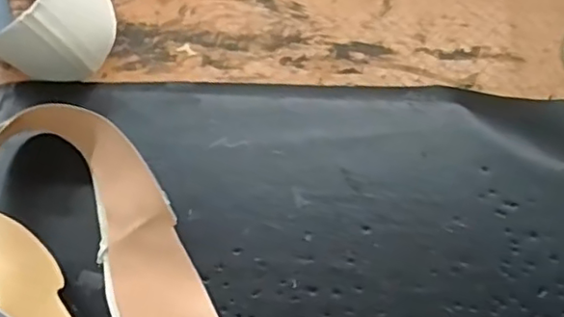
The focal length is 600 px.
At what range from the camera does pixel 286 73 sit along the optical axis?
1.477 feet

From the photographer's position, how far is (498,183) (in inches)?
15.83

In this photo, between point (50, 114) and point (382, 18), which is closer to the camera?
point (50, 114)

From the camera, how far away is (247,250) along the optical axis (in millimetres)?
371

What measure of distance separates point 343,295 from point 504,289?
0.103 m

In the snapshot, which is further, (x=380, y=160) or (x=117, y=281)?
(x=380, y=160)

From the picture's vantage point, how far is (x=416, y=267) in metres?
0.373

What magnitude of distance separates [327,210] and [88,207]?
0.152m

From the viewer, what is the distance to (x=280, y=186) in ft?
1.280

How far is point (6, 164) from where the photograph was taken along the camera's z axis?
386 millimetres

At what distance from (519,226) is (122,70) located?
294 millimetres

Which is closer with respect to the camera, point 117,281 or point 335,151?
point 117,281

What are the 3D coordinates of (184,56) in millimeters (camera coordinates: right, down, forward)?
(-73, -74, 450)

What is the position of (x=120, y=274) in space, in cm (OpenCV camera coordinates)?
(-9.8, 7.0, 35.1)

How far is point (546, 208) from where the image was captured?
0.393 m

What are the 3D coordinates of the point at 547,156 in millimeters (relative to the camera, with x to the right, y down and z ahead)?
(181, 0, 414)

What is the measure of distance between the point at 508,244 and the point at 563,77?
6.15 inches

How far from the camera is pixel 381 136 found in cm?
40.8

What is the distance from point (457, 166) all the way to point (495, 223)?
45mm

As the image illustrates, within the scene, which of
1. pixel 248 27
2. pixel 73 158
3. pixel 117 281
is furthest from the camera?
pixel 248 27

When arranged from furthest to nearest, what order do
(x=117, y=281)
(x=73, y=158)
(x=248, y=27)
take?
1. (x=248, y=27)
2. (x=73, y=158)
3. (x=117, y=281)

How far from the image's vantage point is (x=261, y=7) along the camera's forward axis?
47.1cm
